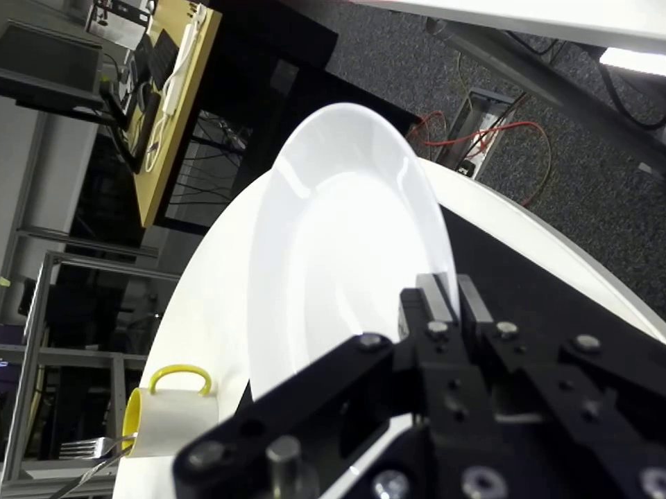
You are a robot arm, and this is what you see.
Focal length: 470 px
the spot at <658, 46> observed depth (mm) = 222
the spot at <528, 154> vs the spot at <577, 383> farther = spot at <528, 154>
est. distance the spot at <241, 143> to the spot at <577, 383> (mm) = 2502
greater camera distance (the spot at <9, 196>, the spot at <555, 71>) = spot at <9, 196>
the spot at <473, 196> vs the spot at <241, 143> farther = spot at <241, 143>
distance between the spot at <555, 71> and the spot at <658, 46> (mm) = 385
